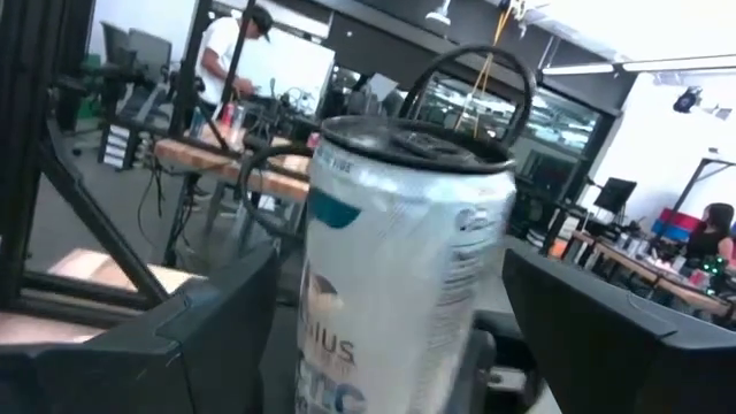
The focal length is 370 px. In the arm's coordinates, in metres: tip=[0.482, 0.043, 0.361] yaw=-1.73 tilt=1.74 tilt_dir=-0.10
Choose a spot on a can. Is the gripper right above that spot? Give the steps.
Can: pixel (401, 265)
Going straight down, the gripper lands at: (361, 369)
Error right in the image ~ -0.002 m
Error up in the image ~ -0.011 m, ignoring height (the point only appears above the landing spot because of the viewpoint)
Image right, in the arm's axes = (cos(yaw), sin(yaw)) = (cos(-1.73), sin(-1.73)) = (-0.159, -0.987)
Image up, in the arm's axes = (-sin(yaw), cos(yaw)) = (0.987, -0.159)
Move = error right * image right + error up * image up = -0.002 * (-0.159, -0.987) + (-0.011) * (0.987, -0.159) = (-0.011, 0.004) m
Target = tip + move = (0.482, 0.043) + (-0.011, 0.004) = (0.471, 0.047) m
Distance to move = sqrt((-0.011)**2 + 0.004**2) = 0.012 m
Lined up (within 0.02 m)? 0.012 < 0.02, so yes
